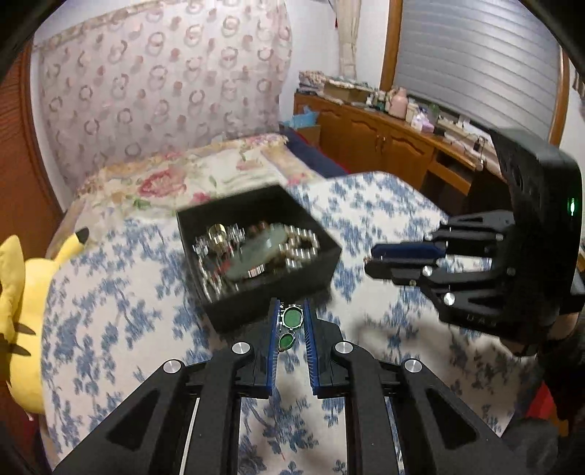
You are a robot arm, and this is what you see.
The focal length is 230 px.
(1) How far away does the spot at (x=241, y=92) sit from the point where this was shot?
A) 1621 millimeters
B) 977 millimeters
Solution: A) 1621 millimeters
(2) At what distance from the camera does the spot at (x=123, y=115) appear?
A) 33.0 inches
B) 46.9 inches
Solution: B) 46.9 inches
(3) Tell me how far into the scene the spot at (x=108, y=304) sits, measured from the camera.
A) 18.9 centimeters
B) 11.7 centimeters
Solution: A) 18.9 centimeters
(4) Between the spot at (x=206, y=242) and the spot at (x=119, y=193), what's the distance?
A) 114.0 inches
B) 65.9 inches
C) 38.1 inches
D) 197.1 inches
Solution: C) 38.1 inches
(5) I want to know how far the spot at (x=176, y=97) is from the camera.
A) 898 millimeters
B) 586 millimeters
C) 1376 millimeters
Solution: C) 1376 millimeters
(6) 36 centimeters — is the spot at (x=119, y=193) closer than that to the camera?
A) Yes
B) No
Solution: B) No
